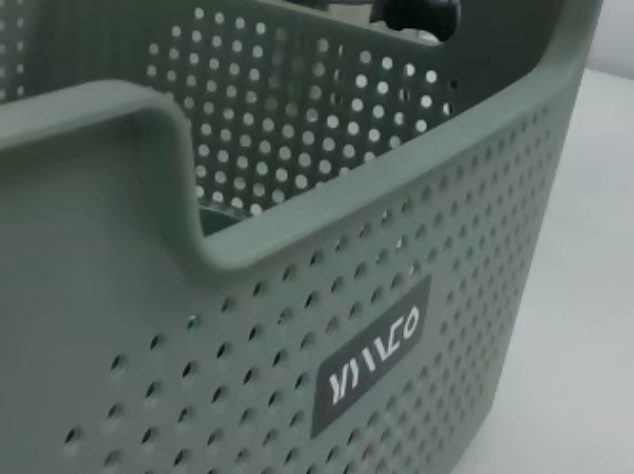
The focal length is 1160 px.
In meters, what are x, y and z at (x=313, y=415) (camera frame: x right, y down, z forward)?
(-0.001, 0.041, 0.268)

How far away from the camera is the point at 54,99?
157mm

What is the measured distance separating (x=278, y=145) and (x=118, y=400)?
307 millimetres

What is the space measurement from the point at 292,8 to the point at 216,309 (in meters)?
0.288

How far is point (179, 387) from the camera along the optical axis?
217 millimetres

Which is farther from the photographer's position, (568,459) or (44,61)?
(44,61)

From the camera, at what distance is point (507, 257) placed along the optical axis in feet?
1.233

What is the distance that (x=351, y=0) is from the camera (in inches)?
23.61

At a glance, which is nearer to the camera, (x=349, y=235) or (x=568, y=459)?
(x=349, y=235)

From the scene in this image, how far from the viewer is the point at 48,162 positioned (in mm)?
160

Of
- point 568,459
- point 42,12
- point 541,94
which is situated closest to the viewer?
point 541,94

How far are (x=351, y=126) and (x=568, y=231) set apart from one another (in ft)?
0.637

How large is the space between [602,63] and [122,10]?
0.541 meters

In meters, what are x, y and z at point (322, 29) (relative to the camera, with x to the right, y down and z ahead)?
(0.002, -0.086, 0.478)

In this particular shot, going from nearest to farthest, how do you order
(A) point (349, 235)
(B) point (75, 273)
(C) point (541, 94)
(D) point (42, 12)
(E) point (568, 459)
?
1. (B) point (75, 273)
2. (A) point (349, 235)
3. (C) point (541, 94)
4. (E) point (568, 459)
5. (D) point (42, 12)

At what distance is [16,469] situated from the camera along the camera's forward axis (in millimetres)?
184

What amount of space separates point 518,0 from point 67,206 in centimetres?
29.0

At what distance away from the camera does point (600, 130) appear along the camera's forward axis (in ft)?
2.595

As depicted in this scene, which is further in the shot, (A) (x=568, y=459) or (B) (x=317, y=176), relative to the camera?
(B) (x=317, y=176)

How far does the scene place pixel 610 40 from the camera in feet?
3.074

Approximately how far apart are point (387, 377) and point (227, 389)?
0.079m

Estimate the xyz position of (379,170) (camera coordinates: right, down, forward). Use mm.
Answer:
(13, -14, 250)

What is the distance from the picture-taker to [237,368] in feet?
0.758
